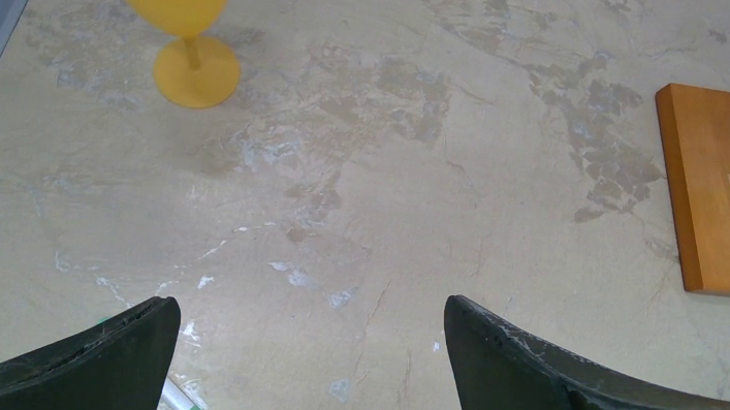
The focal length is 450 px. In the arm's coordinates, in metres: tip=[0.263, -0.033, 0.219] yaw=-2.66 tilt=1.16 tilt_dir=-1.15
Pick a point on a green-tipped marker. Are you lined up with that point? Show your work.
Green-tipped marker: at (176, 398)
Going straight down, the gripper lands at: (283, 348)
Gap right in the picture ≈ -0.075 m
Gap up in the picture ≈ -0.036 m
Picture right, in the arm's axes = (cos(yaw), sin(yaw)) = (cos(-2.66), sin(-2.66)) = (-0.886, -0.463)
Picture up, in the arm's axes = (-sin(yaw), cos(yaw)) = (0.463, -0.886)
Move = gap right × picture right + gap up × picture up = -0.075 × (-0.886, -0.463) + (-0.036) × (0.463, -0.886) = (0.050, 0.067) m
Goal = tip + move = (0.263, -0.033) + (0.050, 0.067) = (0.313, 0.034) m
Length of the move = √(0.050² + 0.067²) = 0.084 m
Lined up (within 0.02 m)? 0.084 ≥ 0.02, so no
